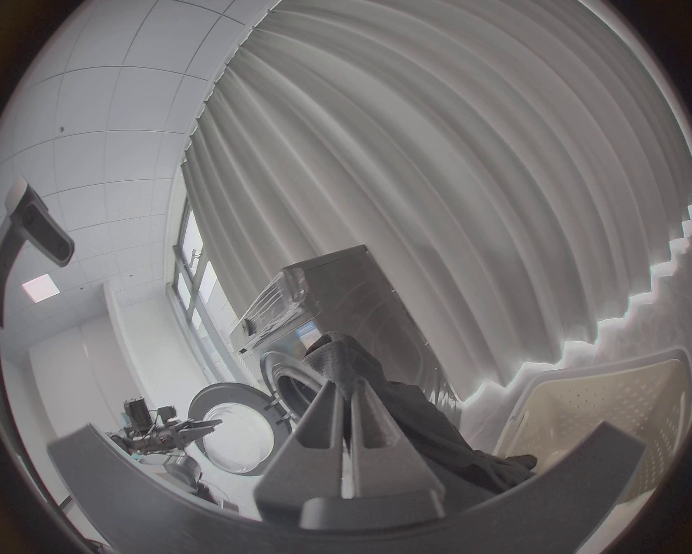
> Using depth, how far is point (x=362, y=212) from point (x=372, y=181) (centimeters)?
12.8
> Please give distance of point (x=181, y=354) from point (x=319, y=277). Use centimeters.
429.3
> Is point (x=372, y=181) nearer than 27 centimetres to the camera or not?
no
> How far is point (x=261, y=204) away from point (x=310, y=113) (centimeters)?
55.6
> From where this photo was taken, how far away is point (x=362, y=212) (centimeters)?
71.1
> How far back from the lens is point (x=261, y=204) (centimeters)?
98.8
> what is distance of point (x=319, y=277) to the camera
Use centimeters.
44.9
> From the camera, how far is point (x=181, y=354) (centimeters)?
281.2
